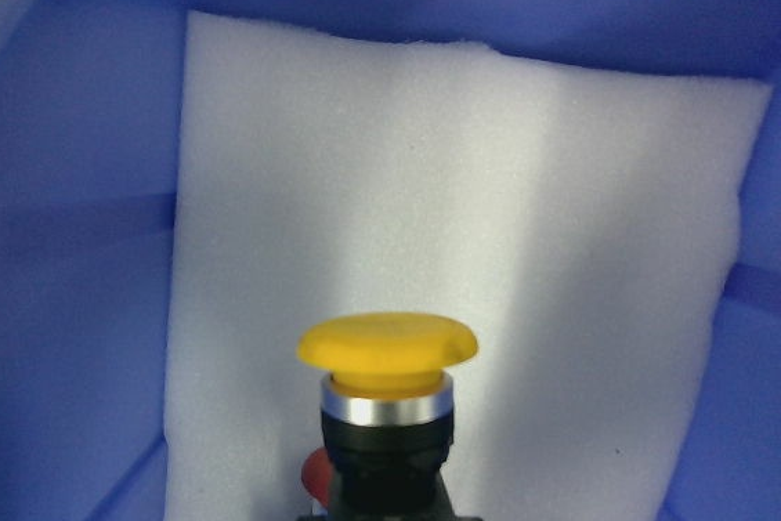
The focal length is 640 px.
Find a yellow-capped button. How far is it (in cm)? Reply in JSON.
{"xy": [396, 355], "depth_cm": 13.6}
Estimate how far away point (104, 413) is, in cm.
17.3
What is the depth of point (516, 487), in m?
0.221
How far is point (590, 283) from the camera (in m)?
0.203
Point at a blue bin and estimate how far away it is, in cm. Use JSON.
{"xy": [39, 116], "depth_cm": 12.4}
